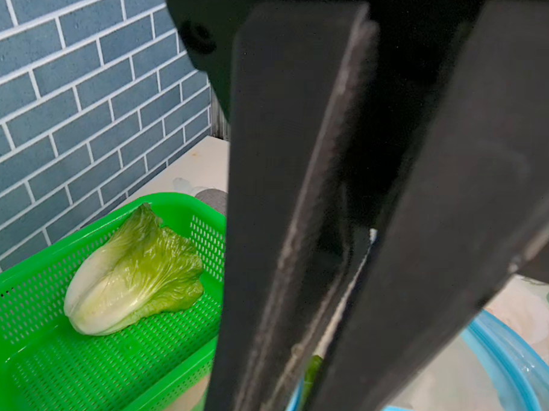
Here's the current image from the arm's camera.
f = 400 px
Report the depth value at pixel (x=30, y=50).
(1) 0.278 m
(2) 0.150 m
(3) 0.516 m
(4) 0.081 m
(3) 0.516 m
Compute the depth of pixel (x=132, y=221) in camera coordinates.
(1) 0.520 m
(2) 1.191 m
(3) 0.787 m
(1) 0.520 m
Which is closer: pixel (x=141, y=35), pixel (x=70, y=239)?
(1) pixel (x=141, y=35)
(2) pixel (x=70, y=239)
(2) pixel (x=70, y=239)
Please tell me the depth of pixel (x=3, y=282) as seen from the camera.
(1) 1.439 m
(2) 0.787 m
(3) 0.430 m
(3) 0.430 m
Does pixel (x=32, y=127) sit beyond the 1 m mark from the camera?
(1) Yes
(2) No
(2) No
What's the length of the vector from pixel (x=32, y=127) to pixel (x=141, y=35)?
(1) 0.243 m
(2) 0.117 m
(1) 0.243 m
